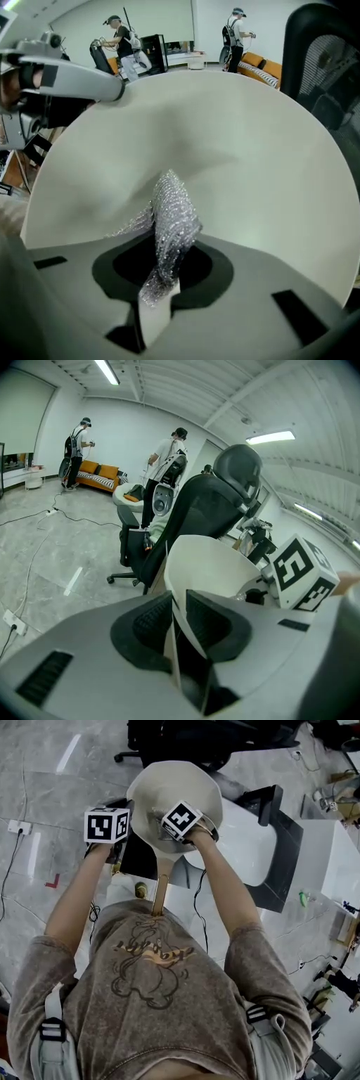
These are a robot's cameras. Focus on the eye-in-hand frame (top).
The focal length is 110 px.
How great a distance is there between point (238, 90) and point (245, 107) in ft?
0.07

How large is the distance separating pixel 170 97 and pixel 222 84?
6.5cm

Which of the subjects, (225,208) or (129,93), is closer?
(129,93)

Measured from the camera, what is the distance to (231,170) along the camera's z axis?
12.7cm

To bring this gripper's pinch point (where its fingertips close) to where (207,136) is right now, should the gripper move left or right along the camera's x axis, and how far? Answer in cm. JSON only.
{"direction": "right", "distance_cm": 5.4}

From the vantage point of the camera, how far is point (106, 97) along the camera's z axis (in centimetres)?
7.4

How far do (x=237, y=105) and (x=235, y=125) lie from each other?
0.03 metres

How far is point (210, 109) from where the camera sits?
0.11 meters

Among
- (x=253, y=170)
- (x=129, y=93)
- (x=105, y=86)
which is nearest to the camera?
(x=105, y=86)

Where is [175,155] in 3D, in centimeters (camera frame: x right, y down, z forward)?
(-0.5, -2.8, 12.0)

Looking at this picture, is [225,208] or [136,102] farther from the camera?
[225,208]

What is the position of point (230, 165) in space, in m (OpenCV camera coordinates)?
(0.063, -0.018, 0.127)

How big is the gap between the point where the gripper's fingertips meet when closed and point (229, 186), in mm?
95

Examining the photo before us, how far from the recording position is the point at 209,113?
115 mm

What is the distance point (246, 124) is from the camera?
11.9 centimetres

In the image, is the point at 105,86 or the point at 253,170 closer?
the point at 105,86

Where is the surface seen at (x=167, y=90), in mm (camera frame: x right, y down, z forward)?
(-12, -105, 101)

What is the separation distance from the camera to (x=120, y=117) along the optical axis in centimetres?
9.8

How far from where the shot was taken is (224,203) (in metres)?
0.13

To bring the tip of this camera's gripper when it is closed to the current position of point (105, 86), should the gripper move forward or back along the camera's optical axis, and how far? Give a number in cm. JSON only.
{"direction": "back", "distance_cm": 4.2}

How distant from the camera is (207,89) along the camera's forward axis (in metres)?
0.10

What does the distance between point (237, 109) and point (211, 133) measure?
0.05 metres

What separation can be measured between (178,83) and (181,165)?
10.1 centimetres

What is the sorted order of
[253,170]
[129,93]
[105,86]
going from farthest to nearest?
1. [253,170]
2. [129,93]
3. [105,86]

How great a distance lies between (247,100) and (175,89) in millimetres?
90

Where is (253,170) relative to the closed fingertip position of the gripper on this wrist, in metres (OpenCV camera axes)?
(0.116, -0.062, 0.020)

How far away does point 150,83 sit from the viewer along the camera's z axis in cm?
9.2
